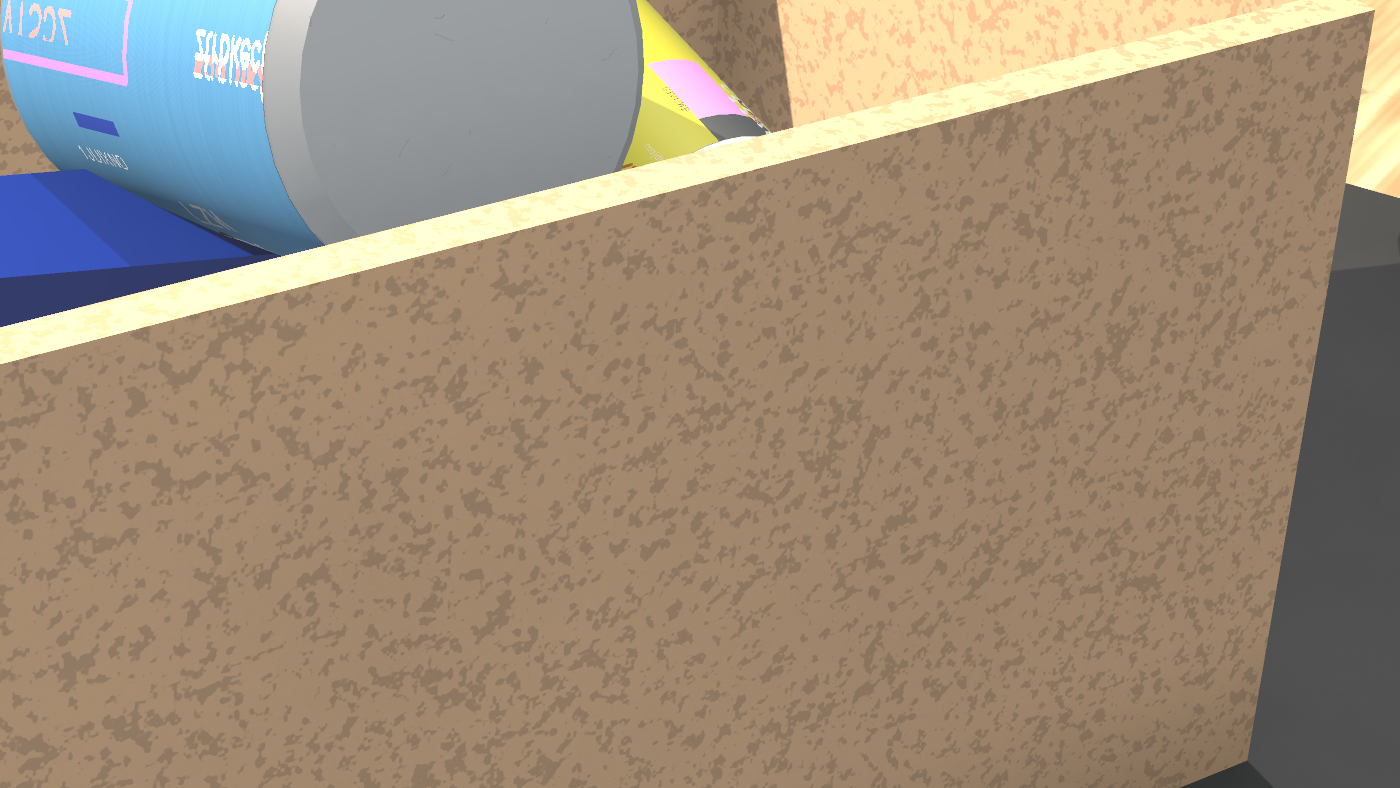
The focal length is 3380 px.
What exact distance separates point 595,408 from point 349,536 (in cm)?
4.7

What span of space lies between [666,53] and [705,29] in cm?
12.4

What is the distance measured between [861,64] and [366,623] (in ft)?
0.79

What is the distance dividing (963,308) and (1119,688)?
11.2 cm

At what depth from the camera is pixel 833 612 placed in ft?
1.99

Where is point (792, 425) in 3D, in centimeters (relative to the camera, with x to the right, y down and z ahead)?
(1.6, 0.5, 57.8)

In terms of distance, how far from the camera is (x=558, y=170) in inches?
22.55

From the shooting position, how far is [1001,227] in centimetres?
58.6

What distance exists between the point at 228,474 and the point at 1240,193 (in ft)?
0.68

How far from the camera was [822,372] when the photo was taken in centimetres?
57.7

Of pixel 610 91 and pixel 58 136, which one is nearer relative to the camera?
pixel 610 91

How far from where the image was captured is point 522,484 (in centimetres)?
54.8

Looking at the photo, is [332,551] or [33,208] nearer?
[332,551]

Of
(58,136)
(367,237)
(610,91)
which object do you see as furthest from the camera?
(58,136)

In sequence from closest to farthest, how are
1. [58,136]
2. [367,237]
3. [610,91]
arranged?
[367,237] < [610,91] < [58,136]

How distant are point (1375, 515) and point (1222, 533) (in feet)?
0.46

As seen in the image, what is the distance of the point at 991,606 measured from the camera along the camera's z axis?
2.072ft

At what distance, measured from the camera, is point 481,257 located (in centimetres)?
52.2

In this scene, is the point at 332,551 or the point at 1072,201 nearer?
the point at 332,551

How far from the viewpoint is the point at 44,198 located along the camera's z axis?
1.997 feet

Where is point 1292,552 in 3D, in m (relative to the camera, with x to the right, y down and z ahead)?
(0.136, 0.036, 0.773)

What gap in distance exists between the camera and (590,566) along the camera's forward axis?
0.57 metres

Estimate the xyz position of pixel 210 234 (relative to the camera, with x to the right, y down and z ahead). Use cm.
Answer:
(-8.7, -2.8, 59.9)
